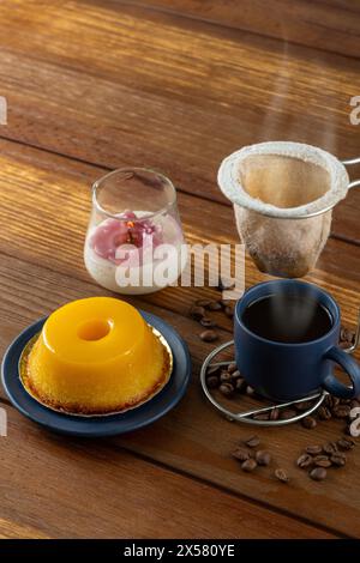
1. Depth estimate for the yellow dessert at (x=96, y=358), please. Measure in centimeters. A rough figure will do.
102 centimeters
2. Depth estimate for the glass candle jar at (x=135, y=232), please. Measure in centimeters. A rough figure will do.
116 centimeters
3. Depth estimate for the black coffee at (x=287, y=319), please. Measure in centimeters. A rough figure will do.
103 centimeters
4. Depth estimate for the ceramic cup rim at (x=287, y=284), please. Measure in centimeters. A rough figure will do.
105 centimeters
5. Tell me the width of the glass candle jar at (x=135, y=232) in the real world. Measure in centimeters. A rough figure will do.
7 centimeters
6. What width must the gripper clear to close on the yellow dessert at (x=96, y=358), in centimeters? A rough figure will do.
10 centimeters
